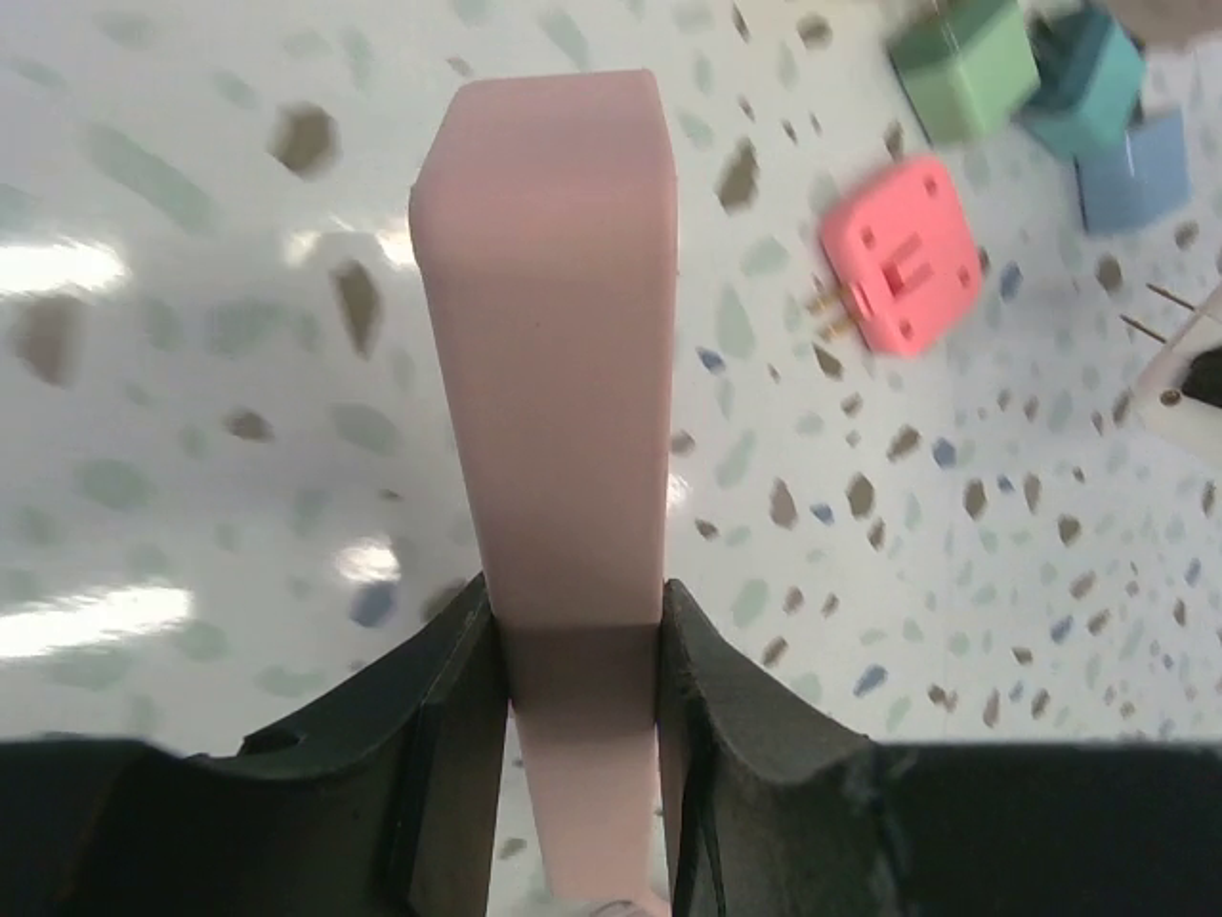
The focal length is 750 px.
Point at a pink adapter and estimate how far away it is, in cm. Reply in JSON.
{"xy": [898, 239], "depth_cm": 27.4}
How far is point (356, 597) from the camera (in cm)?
22.9
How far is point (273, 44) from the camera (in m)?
0.19
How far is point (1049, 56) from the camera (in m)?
0.29
